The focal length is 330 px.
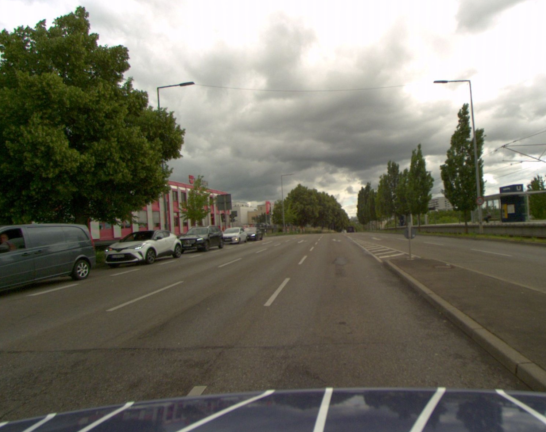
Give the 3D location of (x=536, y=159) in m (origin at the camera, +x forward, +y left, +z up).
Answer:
(22.48, -20.41, 4.41)

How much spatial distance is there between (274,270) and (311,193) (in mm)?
66672

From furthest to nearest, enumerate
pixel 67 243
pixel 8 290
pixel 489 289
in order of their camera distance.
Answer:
pixel 67 243, pixel 8 290, pixel 489 289

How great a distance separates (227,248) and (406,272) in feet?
58.2

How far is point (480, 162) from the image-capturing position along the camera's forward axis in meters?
23.2

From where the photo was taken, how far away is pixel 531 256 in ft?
37.2

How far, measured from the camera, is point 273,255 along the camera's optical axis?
17310mm

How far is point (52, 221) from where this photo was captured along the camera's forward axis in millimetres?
20100

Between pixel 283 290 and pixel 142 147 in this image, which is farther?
pixel 142 147

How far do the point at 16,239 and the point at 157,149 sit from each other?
8.52 meters

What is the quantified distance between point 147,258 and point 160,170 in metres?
7.55

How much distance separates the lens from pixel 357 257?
569 inches

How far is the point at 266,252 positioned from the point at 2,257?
39.2ft

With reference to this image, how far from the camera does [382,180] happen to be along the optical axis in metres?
50.9

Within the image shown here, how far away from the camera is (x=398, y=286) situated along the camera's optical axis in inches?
304

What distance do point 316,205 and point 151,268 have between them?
64.1m

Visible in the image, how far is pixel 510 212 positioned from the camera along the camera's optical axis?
93.7 feet

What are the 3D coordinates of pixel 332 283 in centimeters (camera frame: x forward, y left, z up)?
(873, -168, -180)

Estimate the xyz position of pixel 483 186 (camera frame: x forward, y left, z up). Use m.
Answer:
(23.04, -16.27, 2.26)

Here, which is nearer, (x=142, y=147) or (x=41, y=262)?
(x=41, y=262)

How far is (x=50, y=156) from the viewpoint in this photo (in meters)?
13.8

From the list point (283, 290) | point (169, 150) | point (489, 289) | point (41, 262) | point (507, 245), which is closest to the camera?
point (489, 289)

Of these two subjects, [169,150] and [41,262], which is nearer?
[41,262]
